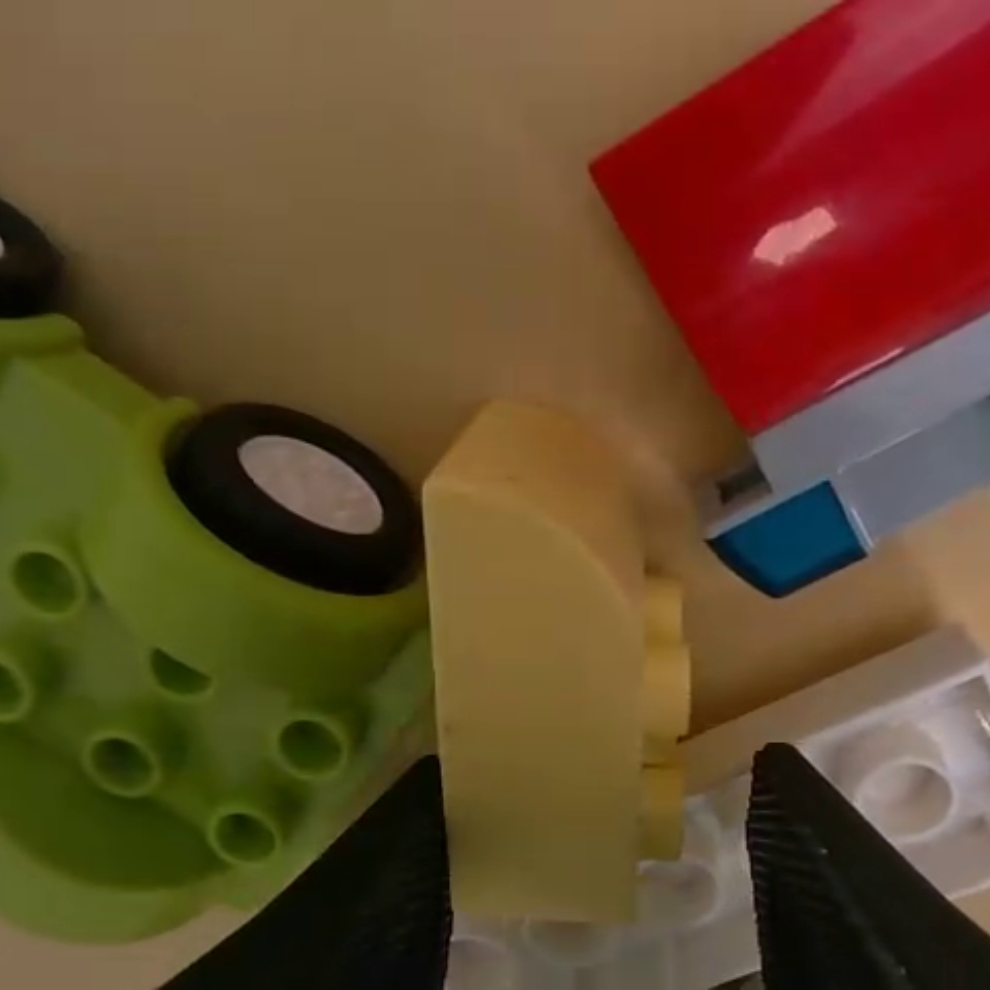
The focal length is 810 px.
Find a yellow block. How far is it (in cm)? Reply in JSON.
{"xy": [535, 704], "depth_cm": 7.3}
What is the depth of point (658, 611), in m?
0.09
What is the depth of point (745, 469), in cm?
9.5
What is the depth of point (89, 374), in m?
0.08
